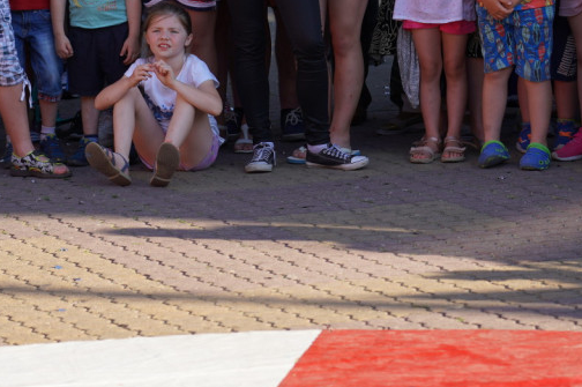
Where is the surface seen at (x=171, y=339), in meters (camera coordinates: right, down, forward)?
(-0.39, 0.48, 9.21)

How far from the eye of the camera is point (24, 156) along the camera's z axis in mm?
15370

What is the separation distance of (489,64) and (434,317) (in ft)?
19.7

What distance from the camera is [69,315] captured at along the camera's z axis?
32.7 feet

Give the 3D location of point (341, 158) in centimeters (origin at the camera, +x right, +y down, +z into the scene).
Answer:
(28, -19, 1549)

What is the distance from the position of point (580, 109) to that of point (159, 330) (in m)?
7.26

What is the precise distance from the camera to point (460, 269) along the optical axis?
11.0m

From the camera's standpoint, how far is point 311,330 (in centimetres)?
932

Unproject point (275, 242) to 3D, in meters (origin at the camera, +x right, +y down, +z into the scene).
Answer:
(-0.07, 0.21, 12.18)

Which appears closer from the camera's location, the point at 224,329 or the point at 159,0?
the point at 224,329

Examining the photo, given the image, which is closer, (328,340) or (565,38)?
(328,340)

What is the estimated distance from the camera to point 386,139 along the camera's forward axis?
1759cm

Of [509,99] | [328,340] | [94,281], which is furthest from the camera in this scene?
[509,99]

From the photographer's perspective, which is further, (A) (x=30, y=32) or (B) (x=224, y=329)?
(A) (x=30, y=32)

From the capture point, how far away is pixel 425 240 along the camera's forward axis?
1207cm

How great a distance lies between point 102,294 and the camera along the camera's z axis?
10561 mm

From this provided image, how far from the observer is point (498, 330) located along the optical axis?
9.16 metres

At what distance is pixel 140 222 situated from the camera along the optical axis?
42.9 ft

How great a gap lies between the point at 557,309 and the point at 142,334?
1.45 m

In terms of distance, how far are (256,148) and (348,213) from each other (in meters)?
2.41

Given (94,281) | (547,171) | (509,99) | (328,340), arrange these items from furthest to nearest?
1. (509,99)
2. (547,171)
3. (94,281)
4. (328,340)

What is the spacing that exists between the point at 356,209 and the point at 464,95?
2.72 metres

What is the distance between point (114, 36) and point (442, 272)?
207 inches
